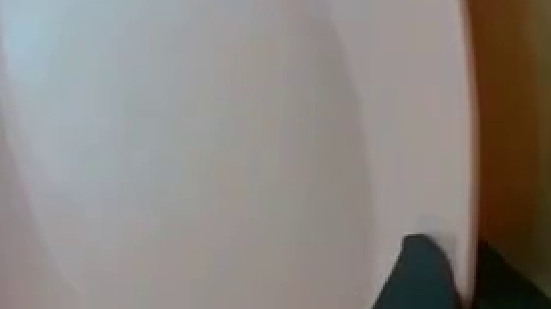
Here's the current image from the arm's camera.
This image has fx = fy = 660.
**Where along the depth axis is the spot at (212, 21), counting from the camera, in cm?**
The depth is 15.2 cm.

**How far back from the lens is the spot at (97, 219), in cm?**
Looks like 21.2 cm.

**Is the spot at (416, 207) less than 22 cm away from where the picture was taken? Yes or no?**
Yes.

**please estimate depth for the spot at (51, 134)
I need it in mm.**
Somewhere near 219 mm.

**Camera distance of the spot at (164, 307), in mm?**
Approximately 194 mm.

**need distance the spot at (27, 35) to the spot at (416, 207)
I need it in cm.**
~14.9 cm

